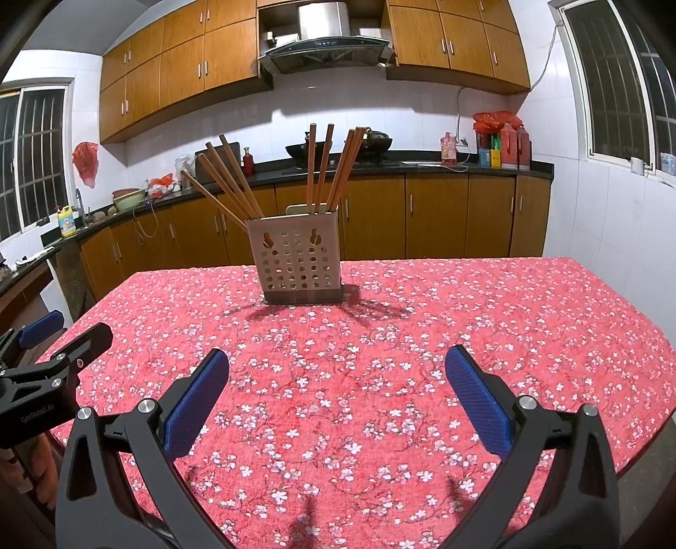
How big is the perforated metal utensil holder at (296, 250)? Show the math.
Real size ≈ 12.8 cm
Opposite edges: (255, 262), (339, 256)
Size in the image = √((339 - 255)² + (262 - 256)²) = 84 px
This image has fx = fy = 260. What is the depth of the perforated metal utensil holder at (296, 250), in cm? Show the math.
Depth = focal length · real size / size in the image = 260 · 12.8 / 84 = 39.6 cm
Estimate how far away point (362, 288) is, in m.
0.44
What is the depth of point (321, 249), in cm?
37.0
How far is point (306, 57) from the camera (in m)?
1.29
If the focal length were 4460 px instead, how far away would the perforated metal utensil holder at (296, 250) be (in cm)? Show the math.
Depth = focal length · real size / size in the image = 4460 · 12.8 / 84 = 679.6 cm
